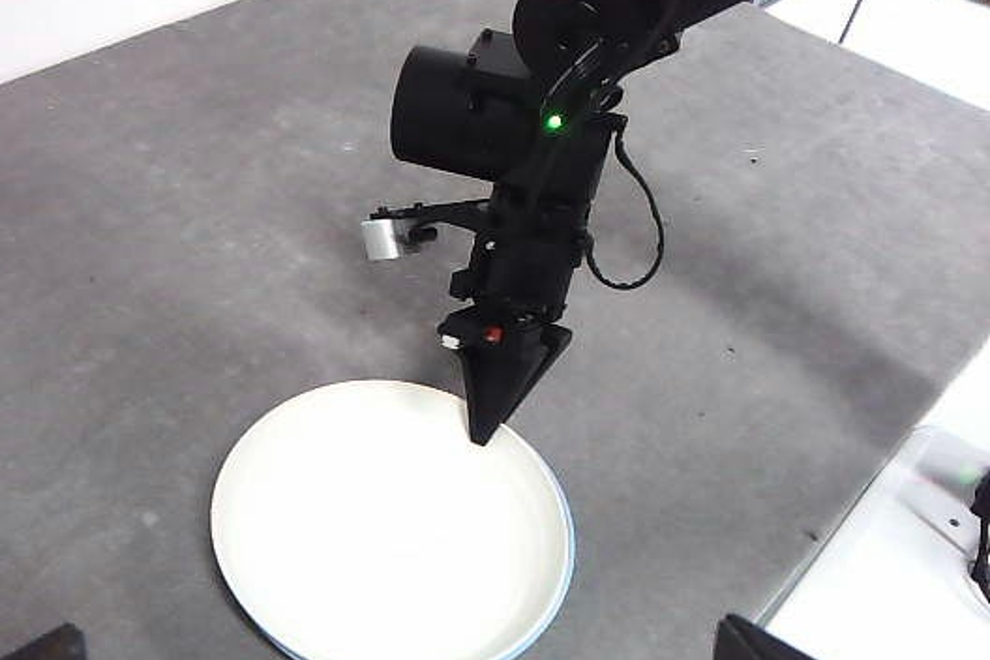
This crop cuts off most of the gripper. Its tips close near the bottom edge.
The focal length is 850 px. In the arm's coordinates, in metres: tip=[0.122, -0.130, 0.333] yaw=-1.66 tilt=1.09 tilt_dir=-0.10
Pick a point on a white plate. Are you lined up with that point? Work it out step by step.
White plate: pixel (396, 552)
Where the gripper would land, going straight down: below the image
Error right in the image: about 0.001 m
Error up in the image: about 0.217 m
Image right, in the arm's axes = (cos(yaw), sin(yaw)) = (cos(-1.66), sin(-1.66)) = (-0.089, -0.996)
Image up, in the arm's axes = (-sin(yaw), cos(yaw)) = (0.996, -0.089)
Move = error right * image right + error up * image up = 0.001 * (-0.089, -0.996) + 0.217 * (0.996, -0.089) = (0.216, -0.020) m
Target = tip + move = (0.122, -0.130) + (0.216, -0.020) = (0.338, -0.150) m
Length of the move = sqrt(0.216^2 + (-0.020)^2) = 0.217 m
Lined up (within 0.02 m)? 0.217 >= 0.02, so no
